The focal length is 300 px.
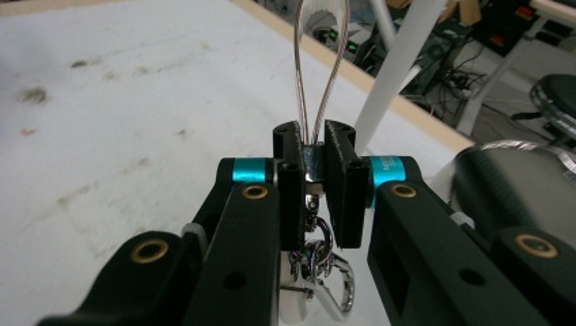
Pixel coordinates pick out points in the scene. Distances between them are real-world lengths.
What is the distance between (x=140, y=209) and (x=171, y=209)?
0.080 ft

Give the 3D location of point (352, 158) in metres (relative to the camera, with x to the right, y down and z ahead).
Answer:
(0.020, -0.001, 0.092)

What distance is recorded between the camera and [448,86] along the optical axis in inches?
71.13

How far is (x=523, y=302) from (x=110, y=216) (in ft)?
0.847

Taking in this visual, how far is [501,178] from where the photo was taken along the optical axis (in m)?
0.165

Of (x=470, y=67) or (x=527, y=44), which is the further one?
(x=470, y=67)

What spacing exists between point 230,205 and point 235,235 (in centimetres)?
1.1

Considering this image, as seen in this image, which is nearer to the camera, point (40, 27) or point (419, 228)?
point (419, 228)

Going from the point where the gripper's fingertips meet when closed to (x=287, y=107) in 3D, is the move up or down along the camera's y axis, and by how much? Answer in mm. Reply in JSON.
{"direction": "up", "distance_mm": 73}

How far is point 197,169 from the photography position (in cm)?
27.8

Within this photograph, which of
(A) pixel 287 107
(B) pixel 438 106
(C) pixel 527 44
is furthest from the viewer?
(B) pixel 438 106

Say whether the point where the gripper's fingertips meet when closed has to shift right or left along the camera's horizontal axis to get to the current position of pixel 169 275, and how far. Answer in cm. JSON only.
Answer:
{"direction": "left", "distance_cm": 3.0}

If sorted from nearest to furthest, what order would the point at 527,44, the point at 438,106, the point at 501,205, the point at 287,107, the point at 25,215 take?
1. the point at 501,205
2. the point at 25,215
3. the point at 287,107
4. the point at 527,44
5. the point at 438,106

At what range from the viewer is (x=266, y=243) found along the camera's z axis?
5.9 centimetres

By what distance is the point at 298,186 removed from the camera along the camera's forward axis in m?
0.089

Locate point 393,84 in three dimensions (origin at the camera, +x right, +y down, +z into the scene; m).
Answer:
(0.084, -0.062, 0.235)

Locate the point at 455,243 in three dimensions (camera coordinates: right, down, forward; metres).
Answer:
(0.033, 0.016, 0.058)

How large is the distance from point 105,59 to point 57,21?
11.6 centimetres

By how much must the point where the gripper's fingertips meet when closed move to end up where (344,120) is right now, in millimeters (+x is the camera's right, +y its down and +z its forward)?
(61, -58, 250)

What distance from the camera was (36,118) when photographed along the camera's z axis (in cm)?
28.4

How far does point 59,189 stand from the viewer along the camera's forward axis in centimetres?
24.0

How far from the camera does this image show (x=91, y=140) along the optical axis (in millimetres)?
278

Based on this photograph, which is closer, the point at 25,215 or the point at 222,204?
the point at 222,204

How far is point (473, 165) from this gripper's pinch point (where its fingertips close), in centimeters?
11.7

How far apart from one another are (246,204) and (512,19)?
2.950 m

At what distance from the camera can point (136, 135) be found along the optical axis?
0.292m
